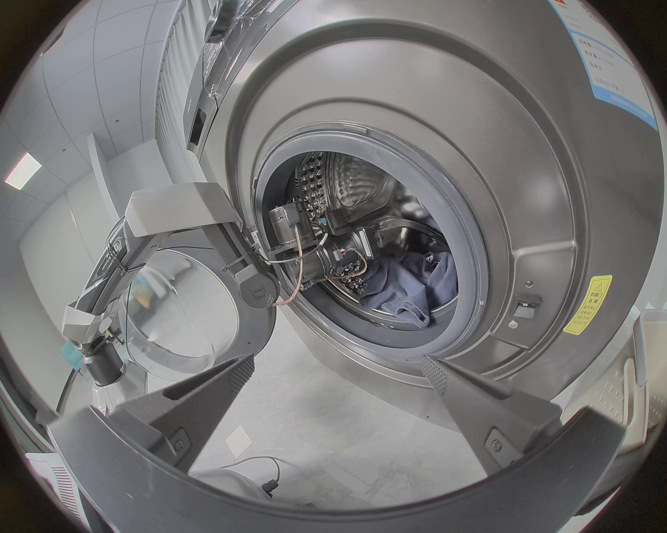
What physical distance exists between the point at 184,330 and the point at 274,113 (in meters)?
0.47

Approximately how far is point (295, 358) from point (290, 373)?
71 millimetres

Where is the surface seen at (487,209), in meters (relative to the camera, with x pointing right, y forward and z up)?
(0.093, 0.086, 0.034)

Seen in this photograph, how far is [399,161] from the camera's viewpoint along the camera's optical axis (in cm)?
10.1

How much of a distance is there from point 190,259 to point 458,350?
439mm

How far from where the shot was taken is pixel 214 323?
1.155 feet

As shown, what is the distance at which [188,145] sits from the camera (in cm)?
26.2

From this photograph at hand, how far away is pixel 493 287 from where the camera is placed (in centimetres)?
10.6

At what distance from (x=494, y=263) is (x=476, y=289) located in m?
0.03

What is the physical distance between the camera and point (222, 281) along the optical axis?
32.1 centimetres

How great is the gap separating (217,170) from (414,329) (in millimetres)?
425

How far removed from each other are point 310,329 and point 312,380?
0.31 m

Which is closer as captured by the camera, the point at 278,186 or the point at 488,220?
the point at 488,220

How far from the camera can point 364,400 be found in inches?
18.30

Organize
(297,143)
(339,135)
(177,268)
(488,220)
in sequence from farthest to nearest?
(177,268), (297,143), (339,135), (488,220)

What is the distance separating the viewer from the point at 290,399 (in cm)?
53.2

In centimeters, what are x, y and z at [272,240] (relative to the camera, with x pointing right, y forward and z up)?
(-10.7, 30.3, 4.3)

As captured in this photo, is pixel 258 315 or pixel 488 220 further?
pixel 258 315

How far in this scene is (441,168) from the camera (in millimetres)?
91

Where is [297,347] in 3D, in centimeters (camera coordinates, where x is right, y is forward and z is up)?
(-16.0, 72.6, -35.3)

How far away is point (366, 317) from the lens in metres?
0.34

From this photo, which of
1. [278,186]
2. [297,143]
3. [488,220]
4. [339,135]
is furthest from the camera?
[278,186]

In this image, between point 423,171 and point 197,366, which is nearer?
point 423,171
